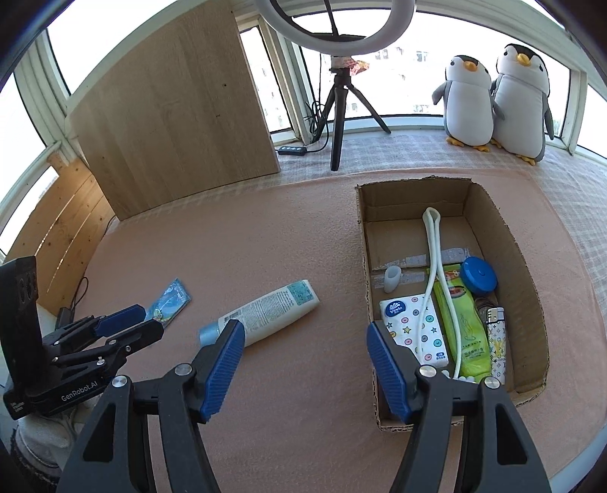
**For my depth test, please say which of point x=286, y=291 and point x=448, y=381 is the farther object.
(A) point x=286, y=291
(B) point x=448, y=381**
(A)

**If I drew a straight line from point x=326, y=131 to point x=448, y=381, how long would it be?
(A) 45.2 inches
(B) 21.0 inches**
(B)

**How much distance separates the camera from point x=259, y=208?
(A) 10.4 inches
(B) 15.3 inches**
(B)

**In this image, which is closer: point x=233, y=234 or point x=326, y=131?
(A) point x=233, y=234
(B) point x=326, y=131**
(A)

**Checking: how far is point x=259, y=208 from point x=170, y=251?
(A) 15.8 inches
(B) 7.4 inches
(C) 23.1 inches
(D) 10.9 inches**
(B)

